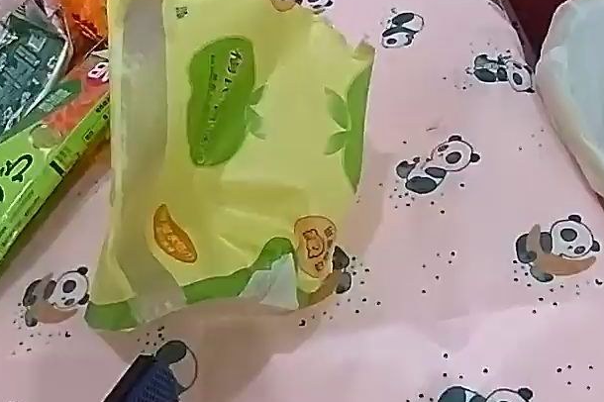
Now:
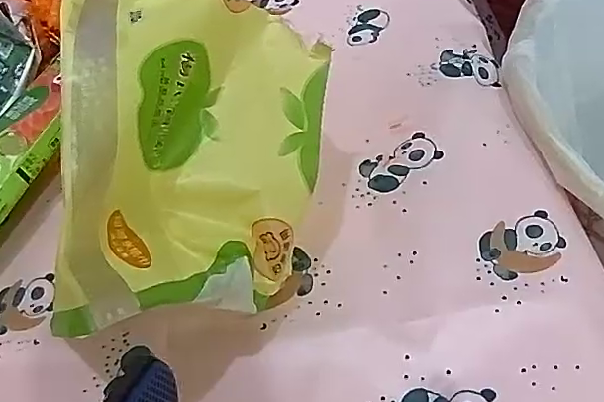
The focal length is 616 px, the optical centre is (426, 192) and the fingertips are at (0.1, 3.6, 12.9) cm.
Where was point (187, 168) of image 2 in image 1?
[232, 164]
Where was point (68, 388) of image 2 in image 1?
[98, 383]
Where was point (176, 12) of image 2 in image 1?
[223, 9]
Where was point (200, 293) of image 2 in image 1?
[245, 289]
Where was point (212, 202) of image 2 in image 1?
[256, 199]
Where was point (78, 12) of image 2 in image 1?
[125, 6]
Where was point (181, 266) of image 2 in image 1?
[226, 262]
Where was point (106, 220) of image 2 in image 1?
[152, 214]
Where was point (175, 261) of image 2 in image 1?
[220, 257]
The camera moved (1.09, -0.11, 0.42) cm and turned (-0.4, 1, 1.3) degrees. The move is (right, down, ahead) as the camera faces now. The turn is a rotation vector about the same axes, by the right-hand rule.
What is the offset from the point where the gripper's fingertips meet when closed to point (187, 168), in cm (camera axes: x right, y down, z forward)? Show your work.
Same point in image 1: (232, 164)
Lens distortion: too large to triangulate
Depth by eye ≈ 19.5 cm
Right of the camera ≈ -8.0 cm
Down from the camera ≈ -0.8 cm
From the fingertips = (right, down, depth) - fingertips = (-8.0, -0.8, 19.5) - (0.1, 3.6, 12.9) = (-8.1, -4.4, 6.6) cm
Between the fingers? no
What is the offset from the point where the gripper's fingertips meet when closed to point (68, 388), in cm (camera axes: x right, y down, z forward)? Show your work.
Same point in image 1: (98, 383)
Lens distortion: too large to triangulate
Depth by eye ≈ 20.3 cm
Right of the camera ≈ -14.0 cm
Down from the camera ≈ 7.7 cm
From the fingertips = (right, down, depth) - fingertips = (-14.0, 7.7, 20.3) - (0.1, 3.6, 12.9) = (-14.1, 4.1, 7.4) cm
Between the fingers? no
